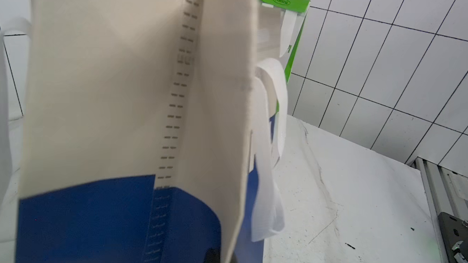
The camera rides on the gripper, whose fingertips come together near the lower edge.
1. So is the side gusset at x=173, y=94 left of the fingers, or right of them?
Left
2. Up or down, and how much, to bring the fingers in line with the side gusset at x=173, y=94 in the wrist camera picture? (Unit: centimetres)
5.6 centimeters up
3. 5 centimeters forward along the gripper axis — would that still leave it short of the side gusset at x=173, y=94?
Nope
